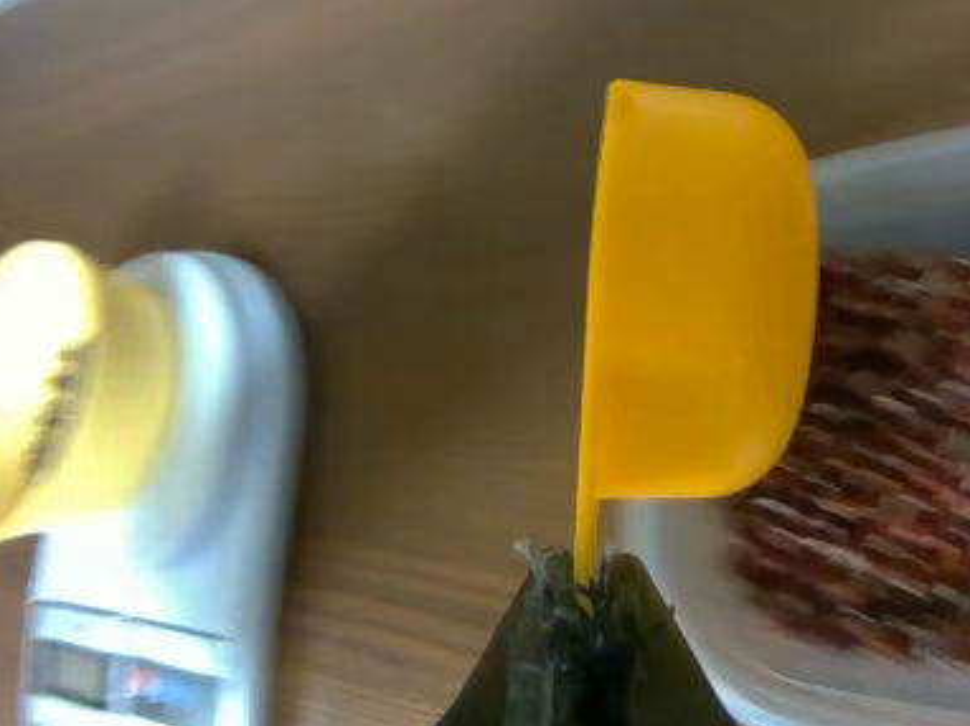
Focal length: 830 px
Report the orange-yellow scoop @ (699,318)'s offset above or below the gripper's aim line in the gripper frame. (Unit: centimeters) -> 2.6 centimeters up
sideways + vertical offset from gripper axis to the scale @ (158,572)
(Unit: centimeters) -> 18.4 centimeters left, 17.6 centimeters down
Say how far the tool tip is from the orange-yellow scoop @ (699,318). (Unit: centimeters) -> approx. 3.4 centimeters
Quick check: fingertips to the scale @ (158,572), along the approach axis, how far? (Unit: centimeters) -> approx. 18.6 centimeters
